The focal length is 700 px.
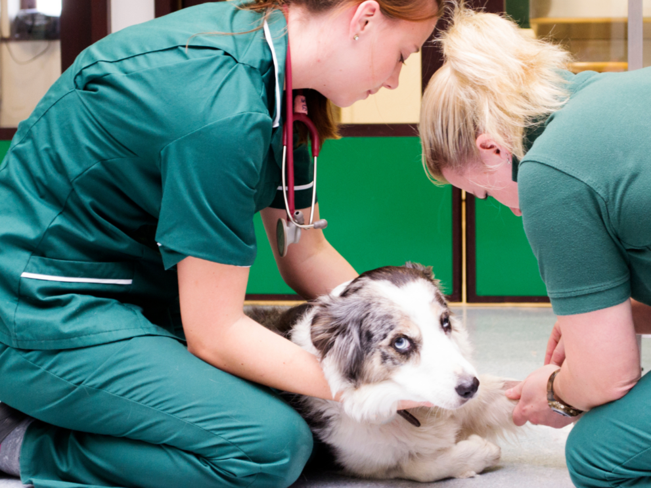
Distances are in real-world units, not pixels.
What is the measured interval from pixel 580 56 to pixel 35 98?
333 cm

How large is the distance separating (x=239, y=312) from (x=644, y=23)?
11.1ft

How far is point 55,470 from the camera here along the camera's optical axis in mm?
1545

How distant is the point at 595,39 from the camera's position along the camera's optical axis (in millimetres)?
3918

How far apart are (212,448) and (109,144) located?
2.15ft

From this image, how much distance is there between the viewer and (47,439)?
155 centimetres

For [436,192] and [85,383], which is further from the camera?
[436,192]

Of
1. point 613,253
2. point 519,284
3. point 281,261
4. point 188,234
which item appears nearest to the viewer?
point 613,253

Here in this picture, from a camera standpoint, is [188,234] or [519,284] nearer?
[188,234]

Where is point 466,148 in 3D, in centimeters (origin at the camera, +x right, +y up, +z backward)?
(27, 18, -131)

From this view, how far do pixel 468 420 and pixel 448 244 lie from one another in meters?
2.33

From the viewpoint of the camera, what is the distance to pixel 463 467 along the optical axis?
1578mm

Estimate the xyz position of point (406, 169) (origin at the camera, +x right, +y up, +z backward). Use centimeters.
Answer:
(47, 43, -397)

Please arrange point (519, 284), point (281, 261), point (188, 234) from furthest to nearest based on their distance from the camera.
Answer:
point (519, 284) → point (281, 261) → point (188, 234)

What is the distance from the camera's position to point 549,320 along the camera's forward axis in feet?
11.5

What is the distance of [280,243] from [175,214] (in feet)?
1.17

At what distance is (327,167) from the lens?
403cm

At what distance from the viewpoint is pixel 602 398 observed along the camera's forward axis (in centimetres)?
126

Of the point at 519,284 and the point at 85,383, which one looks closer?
the point at 85,383

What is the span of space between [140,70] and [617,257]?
988 mm

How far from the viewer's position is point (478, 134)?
1.27 m

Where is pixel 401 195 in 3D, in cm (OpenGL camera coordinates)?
(44, 28, -401)

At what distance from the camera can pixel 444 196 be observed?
3935mm
